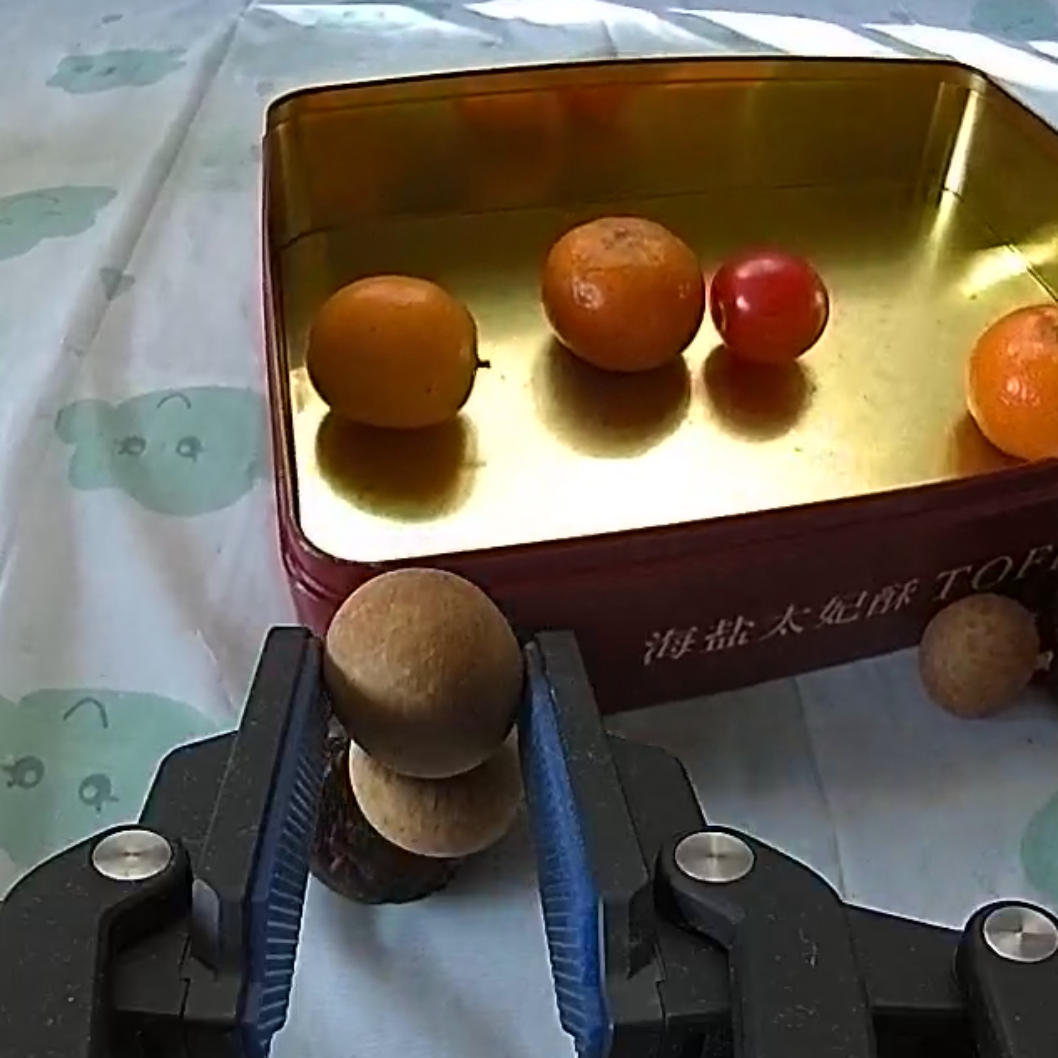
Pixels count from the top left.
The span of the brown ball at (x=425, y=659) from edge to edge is 22 millimeters.
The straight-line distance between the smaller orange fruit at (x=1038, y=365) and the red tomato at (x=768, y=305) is 71 millimeters.
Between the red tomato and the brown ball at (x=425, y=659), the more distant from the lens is the red tomato.
